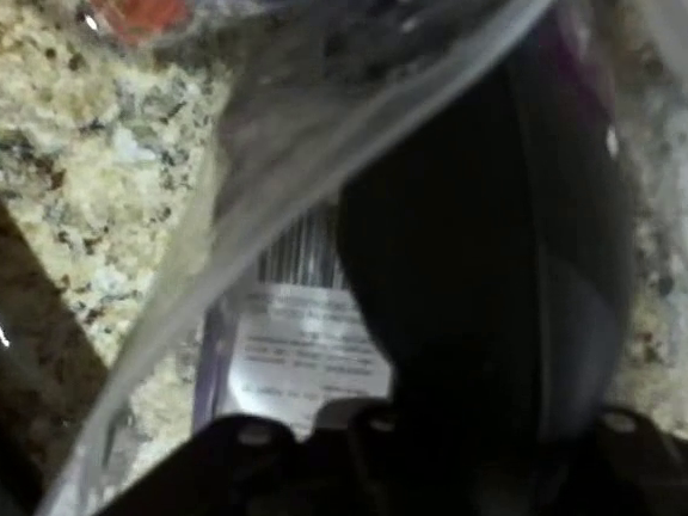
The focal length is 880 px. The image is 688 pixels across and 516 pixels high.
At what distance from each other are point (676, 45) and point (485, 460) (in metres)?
0.095

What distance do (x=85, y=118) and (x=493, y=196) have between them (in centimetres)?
15.1

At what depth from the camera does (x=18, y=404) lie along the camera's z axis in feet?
0.795

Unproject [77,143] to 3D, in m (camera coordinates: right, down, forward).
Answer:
(-0.074, -0.032, 0.241)

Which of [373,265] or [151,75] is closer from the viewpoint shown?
[373,265]

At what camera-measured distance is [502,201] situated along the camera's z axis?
4.94 inches

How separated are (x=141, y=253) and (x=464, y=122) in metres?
0.145

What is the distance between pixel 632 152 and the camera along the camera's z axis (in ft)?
0.572

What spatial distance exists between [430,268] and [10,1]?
15.9 cm

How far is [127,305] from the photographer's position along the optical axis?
0.252 meters

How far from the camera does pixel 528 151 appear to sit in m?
0.126

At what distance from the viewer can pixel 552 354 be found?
0.401 feet

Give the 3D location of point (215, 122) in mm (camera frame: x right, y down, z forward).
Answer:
(-38, -39, 256)

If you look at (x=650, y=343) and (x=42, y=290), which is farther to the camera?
(x=42, y=290)

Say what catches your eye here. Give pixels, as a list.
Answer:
- transparent plastic bag [259,235]

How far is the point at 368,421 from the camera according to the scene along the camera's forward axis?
128 mm

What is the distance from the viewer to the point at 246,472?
11.3 centimetres

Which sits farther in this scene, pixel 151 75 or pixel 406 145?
pixel 151 75
